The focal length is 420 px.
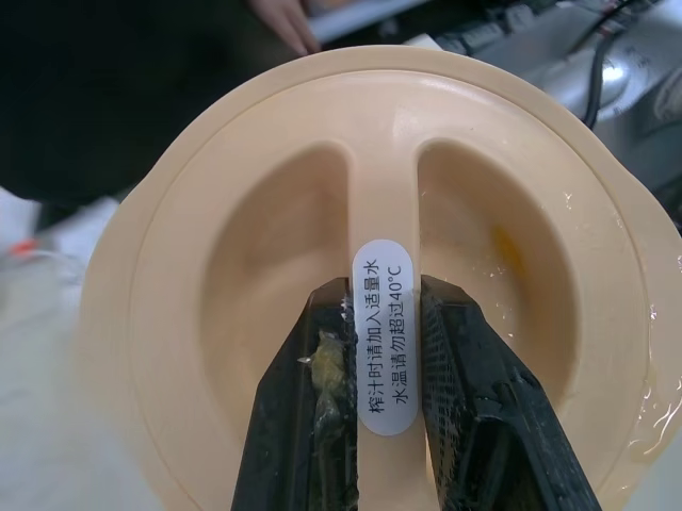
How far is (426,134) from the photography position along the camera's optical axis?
4.09 inches

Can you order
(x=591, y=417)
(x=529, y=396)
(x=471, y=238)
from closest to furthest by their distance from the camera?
(x=529, y=396), (x=591, y=417), (x=471, y=238)

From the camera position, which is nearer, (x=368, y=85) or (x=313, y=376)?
(x=313, y=376)

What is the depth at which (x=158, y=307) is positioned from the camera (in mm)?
98

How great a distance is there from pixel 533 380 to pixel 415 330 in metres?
0.028

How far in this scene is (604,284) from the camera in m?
0.097

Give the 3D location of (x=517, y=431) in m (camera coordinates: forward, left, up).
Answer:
(0.058, -0.025, -0.025)

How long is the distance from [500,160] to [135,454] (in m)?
0.109

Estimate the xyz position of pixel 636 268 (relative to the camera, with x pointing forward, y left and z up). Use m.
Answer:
(0.098, -0.070, -0.003)

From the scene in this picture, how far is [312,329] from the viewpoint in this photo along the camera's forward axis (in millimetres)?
74

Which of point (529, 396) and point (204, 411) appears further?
point (204, 411)

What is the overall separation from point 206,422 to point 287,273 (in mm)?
42

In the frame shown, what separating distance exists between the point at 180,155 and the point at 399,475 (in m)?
0.090

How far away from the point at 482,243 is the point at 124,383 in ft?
0.314

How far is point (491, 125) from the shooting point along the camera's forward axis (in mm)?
106

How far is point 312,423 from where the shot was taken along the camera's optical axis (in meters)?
0.060

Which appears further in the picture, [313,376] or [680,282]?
[680,282]

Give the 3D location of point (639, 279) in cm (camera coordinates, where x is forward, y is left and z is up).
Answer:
(9.7, -7.0, -0.5)

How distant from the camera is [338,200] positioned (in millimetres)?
108

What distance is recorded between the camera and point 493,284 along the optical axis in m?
0.113

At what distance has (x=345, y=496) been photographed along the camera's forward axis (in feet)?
0.195

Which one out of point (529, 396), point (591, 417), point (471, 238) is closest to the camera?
point (529, 396)

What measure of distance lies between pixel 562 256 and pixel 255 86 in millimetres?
88
